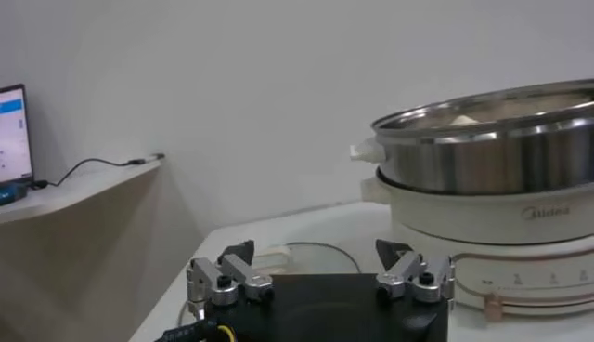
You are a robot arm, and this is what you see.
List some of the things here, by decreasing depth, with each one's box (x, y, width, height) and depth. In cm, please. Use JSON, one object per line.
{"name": "white electric cooker", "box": [351, 80, 243, 241], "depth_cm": 28.5}
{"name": "stainless steel steamer pot", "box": [372, 79, 222, 116], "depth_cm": 26.3}

